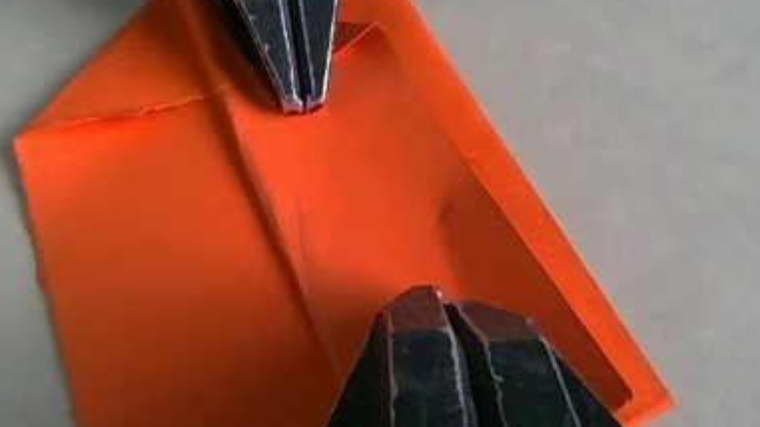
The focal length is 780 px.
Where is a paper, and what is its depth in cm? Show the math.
Location: (224, 240)
Edges: (56, 329), (505, 152)
Apparent size = sqrt((505 - 56)^2 + (329 - 152)^2) = 483 px
Actual size ≈ 7.0 cm
Depth = focal length * actual size / apparent size = 780 * 7.0 / 483 = 11.3 cm
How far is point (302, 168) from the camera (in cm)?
11.8
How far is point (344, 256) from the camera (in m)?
0.110
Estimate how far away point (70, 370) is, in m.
0.098
